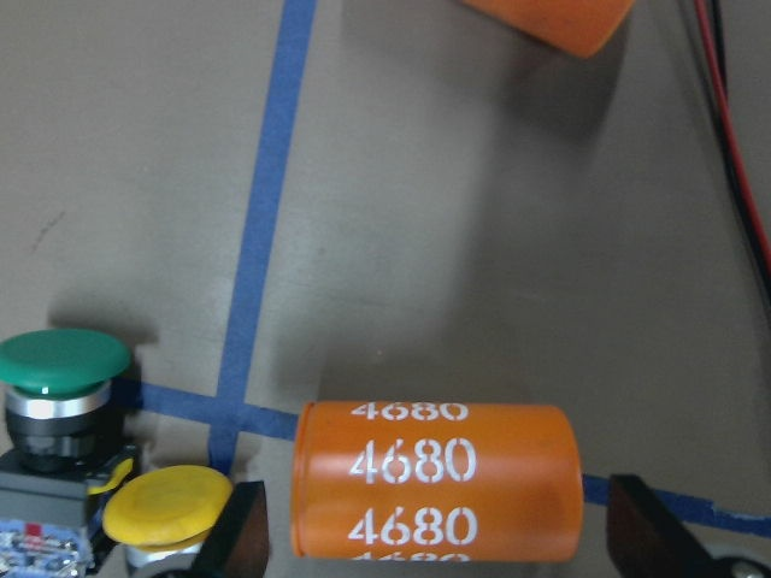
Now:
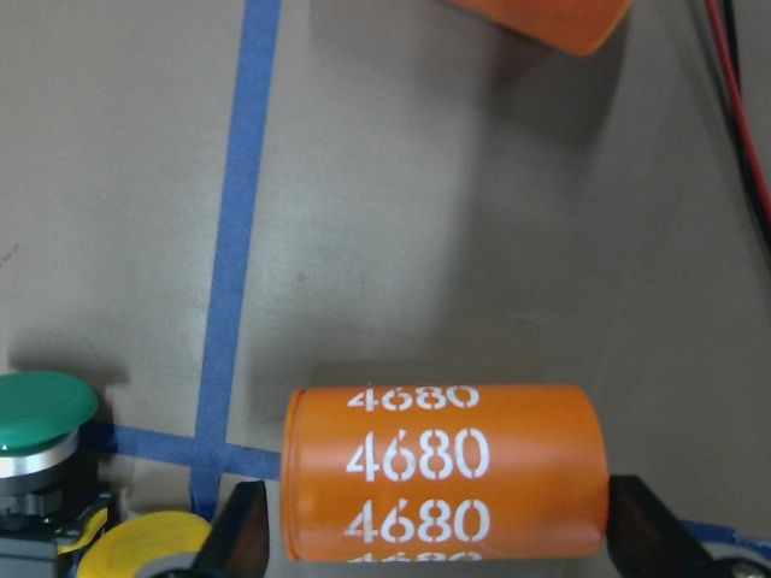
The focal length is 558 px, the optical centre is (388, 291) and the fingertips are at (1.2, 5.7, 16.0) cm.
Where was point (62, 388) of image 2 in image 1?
[96, 344]
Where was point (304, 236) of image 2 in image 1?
[326, 213]
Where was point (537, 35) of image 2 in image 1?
[545, 36]
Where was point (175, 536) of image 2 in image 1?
[194, 485]
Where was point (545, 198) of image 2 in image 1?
[548, 188]
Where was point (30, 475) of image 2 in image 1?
[68, 418]
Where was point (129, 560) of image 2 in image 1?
[152, 503]
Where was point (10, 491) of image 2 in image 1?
[48, 432]
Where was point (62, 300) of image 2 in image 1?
[101, 264]
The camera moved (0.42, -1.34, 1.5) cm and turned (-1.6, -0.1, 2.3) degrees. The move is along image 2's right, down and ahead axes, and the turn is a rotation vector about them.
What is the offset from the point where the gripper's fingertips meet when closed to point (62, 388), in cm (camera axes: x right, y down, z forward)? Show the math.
Match in image 1: (96, 344)
Lens distortion: small
Without the rotation = (96, 344) rotated by (1.6, 0.1, -2.3) degrees = (100, 340)
Shift in y = 340 - 388 = -48 px
Pixels from centre = 340 - 291 = 49 px
Depth = (focal length * move down - pixels from centre * move ahead) / shift = (558 * (-1.34) - 49 * 1.5) / (-48) = (-747.72 - 73.5) / (-48) = -821.22 / (-48) = 17.1 cm
Right of the camera = (x - centre x) * depth / focal length = (62 - 388) * 17.1 / 558 = -10.0 cm
Down from the camera = (y - centre y) * depth / focal length = (388 - 291) * 17.1 / 558 = 3.0 cm
Offset = (right, down, depth) - fingertips = (-10.0, 3.0, 17.1) - (1.2, 5.7, 16.0) = (-11.2, -2.7, 1.1) cm
Between the fingers? no
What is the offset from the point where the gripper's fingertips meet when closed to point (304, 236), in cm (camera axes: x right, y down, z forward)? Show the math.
Match in image 1: (326, 213)
Lens distortion: small
Without the rotation = (326, 213) rotated by (1.6, 0.1, -2.3) degrees = (323, 200)
Shift in y = 200 - 236 = -36 px
Pixels from centre = 200 - 291 = -91 px
Depth = (focal length * move down - pixels from centre * move ahead) / shift = (558 * (-1.34) - (-91) * 1.5) / (-36) = (-747.72 - (-136.5)) / (-36) = -611.22 / (-36) = 17.0 cm
Right of the camera = (x - centre x) * depth / focal length = (304 - 388) * 17.0 / 558 = -2.6 cm
Down from the camera = (y - centre y) * depth / focal length = (236 - 291) * 17.0 / 558 = -1.7 cm
Offset = (right, down, depth) - fingertips = (-2.6, -1.7, 17.0) - (1.2, 5.7, 16.0) = (-3.8, -7.4, 1.0) cm
Between the fingers? no
